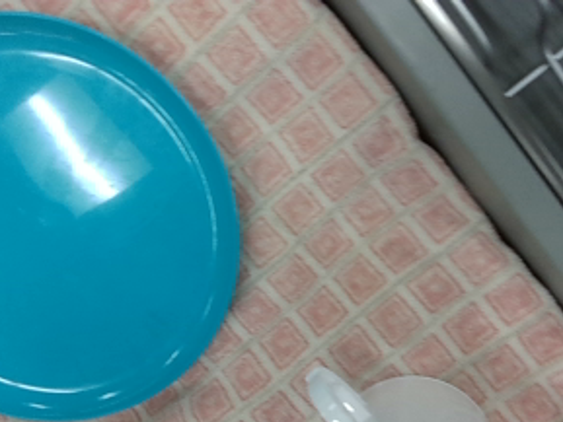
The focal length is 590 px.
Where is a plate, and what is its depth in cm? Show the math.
Pixel: (92, 247)
Edge pixels: (91, 32), (91, 417)
Size in the image = 417 - 32 = 385 px
Real size ≈ 16.7 cm
Distance = focal length · real size / size in the image = 590 · 16.7 / 385 = 25.6 cm
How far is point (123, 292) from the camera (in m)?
0.263
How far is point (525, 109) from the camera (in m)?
0.303
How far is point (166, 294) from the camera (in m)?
0.262
